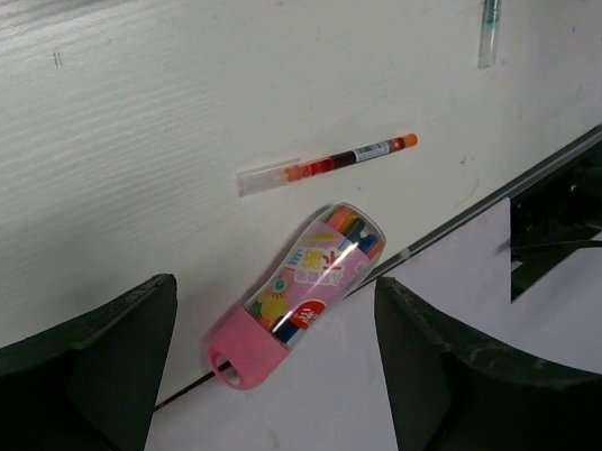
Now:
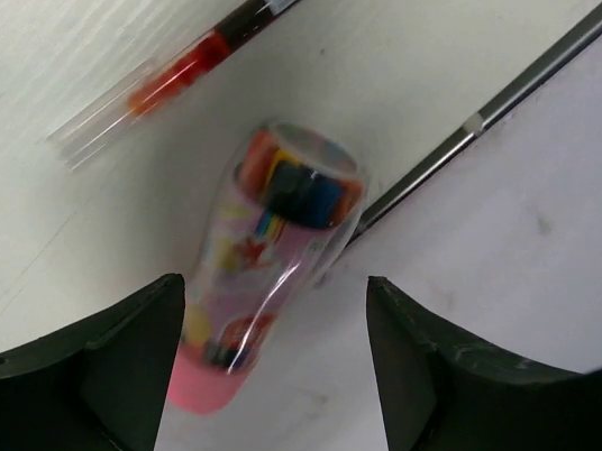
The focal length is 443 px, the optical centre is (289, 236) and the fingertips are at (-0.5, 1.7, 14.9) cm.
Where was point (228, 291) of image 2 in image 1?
[309, 282]
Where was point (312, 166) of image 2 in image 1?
[369, 226]
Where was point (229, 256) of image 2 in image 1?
[315, 261]
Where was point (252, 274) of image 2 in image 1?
[327, 273]
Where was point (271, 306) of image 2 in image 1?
[327, 299]
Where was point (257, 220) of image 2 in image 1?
[340, 242]
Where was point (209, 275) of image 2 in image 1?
[295, 271]
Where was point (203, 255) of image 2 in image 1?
[284, 262]
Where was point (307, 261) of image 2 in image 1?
[351, 276]
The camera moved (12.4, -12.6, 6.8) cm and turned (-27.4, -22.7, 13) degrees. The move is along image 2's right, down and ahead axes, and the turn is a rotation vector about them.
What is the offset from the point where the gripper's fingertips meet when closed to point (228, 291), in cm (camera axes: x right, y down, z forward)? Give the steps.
Same point in image 1: (309, 282)
Lens distortion: small
Without the rotation = (309, 282) rotated by (27.4, 22.7, -13) degrees = (494, 23)
Parallax in y = 23 − 291 = -268 px
Pixels from centre = 23 − 236 = -213 px
Depth = (focal length × move down − pixels from centre × move ahead) ÷ parallax = (443 × (-12.6) − (-213) × 6.8) ÷ (-268) = (-5581.8 − (-1448.4)) ÷ (-268) = -4133.4 ÷ (-268) = 15.4 cm
Right of the camera = (x − centre x) × depth ÷ focal length = (228 − 289) × 15.4 ÷ 443 = -2.1 cm
Down from the camera = (y − centre y) × depth ÷ focal length = (291 − 236) × 15.4 ÷ 443 = 1.9 cm
Offset = (right, down, depth) − fingertips = (-2.1, 1.9, 15.4) − (-0.5, 1.7, 14.9) = (-1.6, 0.2, 0.5) cm
Would the fingertips close on that exact spot? yes
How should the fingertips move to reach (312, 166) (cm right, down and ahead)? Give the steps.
Same point in image 1: (369, 226)
Lens distortion: small
Without the rotation = (369, 226) rotated by (27.4, 22.7, -13) degrees = (575, -85)
Parallax in x = 575 − 312 = 263 px
Pixels from centre = 575 − 289 = 286 px
Depth = (focal length × move right − pixels from centre × move ahead) ÷ parallax = (443 × 12.4 − 286 × 6.8) ÷ 263 = (5493.2 − 1944.8) ÷ 263 = 3548.4 ÷ 263 = 13.5 cm
Right of the camera = (x − centre x) × depth ÷ focal length = (312 − 289) × 13.5 ÷ 443 = 0.7 cm
Down from the camera = (y − centre y) × depth ÷ focal length = (166 − 236) × 13.5 ÷ 443 = -2.1 cm
Offset = (right, down, depth) − fingertips = (0.7, -2.1, 13.5) − (-0.5, 1.7, 14.9) = (1.2, -3.8, -1.4) cm
Would the fingertips close on that exact spot? no
